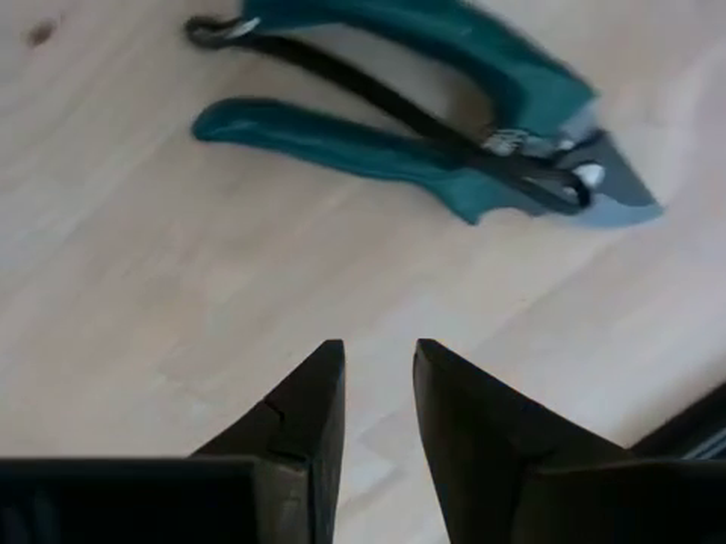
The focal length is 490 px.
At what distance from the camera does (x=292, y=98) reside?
0.133m

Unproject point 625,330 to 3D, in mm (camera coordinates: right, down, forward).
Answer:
(133, 30, 255)

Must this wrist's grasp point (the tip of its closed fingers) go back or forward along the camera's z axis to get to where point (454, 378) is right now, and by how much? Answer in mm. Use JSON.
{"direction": "back", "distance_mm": 27}

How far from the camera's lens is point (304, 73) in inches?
5.15

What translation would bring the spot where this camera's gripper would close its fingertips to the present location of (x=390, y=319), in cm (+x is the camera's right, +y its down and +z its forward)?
(0.8, 0.0, 8.2)

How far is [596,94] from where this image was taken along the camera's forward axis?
17.7 cm

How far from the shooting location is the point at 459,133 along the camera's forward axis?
0.466ft

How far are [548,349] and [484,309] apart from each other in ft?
0.176

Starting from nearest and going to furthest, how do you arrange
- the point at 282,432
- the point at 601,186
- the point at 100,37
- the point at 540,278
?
the point at 282,432 → the point at 100,37 → the point at 601,186 → the point at 540,278

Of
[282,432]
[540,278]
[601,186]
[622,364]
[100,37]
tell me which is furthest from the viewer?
[622,364]

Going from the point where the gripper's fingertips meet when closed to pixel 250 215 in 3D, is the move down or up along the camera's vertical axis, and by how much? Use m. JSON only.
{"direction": "up", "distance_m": 0.036}

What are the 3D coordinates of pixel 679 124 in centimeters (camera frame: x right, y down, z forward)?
(12.5, -5.8, 19.9)

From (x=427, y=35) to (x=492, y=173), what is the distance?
0.046m

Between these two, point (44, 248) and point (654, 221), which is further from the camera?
point (654, 221)

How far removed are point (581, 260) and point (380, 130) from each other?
0.123 metres

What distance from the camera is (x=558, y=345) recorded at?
241mm

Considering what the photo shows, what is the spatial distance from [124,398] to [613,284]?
0.704 feet

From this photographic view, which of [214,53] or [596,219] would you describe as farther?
[596,219]

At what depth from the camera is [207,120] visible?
123 mm

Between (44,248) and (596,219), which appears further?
(596,219)

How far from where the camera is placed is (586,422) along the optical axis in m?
0.287

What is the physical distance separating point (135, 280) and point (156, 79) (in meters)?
0.059

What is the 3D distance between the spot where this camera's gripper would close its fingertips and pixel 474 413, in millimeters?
41

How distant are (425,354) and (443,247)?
93mm

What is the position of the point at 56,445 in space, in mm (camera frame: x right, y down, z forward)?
(-106, 60, 159)

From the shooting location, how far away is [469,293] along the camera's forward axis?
0.659 ft

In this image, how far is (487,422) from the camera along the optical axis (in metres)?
0.067
